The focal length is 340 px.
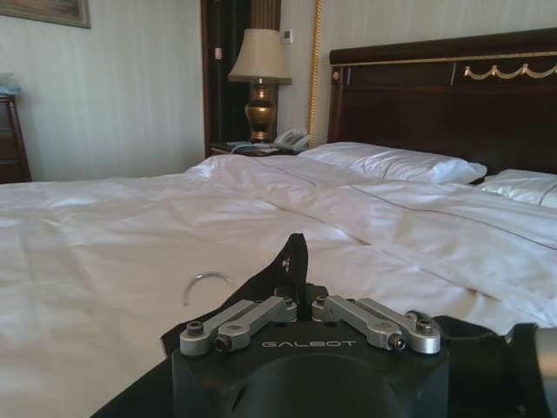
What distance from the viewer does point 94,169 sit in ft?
9.97

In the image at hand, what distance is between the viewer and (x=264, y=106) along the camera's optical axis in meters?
2.38

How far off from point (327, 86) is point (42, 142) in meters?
2.30

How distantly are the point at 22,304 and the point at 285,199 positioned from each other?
0.69m

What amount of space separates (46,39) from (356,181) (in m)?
2.76

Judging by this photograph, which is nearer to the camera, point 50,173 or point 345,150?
point 345,150

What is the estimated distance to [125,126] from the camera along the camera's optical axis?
3117mm

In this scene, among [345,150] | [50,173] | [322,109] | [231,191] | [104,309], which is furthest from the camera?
[50,173]

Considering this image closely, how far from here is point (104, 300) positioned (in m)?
0.54

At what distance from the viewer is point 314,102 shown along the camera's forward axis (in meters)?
2.32

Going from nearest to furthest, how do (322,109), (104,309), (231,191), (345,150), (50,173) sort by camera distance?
(104,309)
(231,191)
(345,150)
(322,109)
(50,173)

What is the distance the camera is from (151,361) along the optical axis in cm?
42.3

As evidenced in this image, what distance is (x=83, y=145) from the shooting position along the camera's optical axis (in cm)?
293.8

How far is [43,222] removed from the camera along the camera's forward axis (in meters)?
0.84

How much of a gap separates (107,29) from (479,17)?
8.995 ft

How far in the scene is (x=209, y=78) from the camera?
133.16 inches

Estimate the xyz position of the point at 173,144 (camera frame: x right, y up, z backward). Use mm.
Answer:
(-1067, 692, -3446)

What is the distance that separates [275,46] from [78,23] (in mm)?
1677

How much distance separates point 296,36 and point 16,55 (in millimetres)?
2056

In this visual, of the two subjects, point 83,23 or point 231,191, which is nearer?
point 231,191

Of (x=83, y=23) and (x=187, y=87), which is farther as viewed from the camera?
(x=187, y=87)

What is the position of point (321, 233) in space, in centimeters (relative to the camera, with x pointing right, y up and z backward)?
(9.8, -4.9, -80.7)

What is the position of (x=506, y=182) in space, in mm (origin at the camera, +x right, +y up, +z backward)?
(771, 104, -1160)
